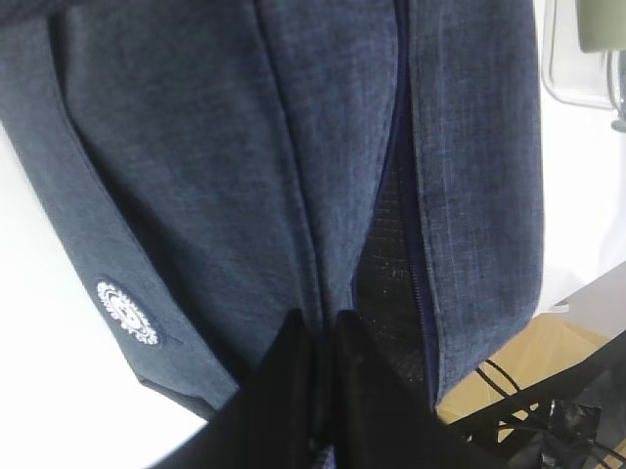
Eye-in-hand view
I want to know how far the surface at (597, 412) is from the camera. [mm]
514 mm
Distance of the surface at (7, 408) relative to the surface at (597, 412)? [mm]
540 mm
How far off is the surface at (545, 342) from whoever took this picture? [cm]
193.2 cm
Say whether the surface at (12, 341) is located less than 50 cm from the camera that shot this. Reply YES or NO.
YES
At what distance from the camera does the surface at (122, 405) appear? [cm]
30.2 cm
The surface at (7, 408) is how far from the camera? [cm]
27.0 cm
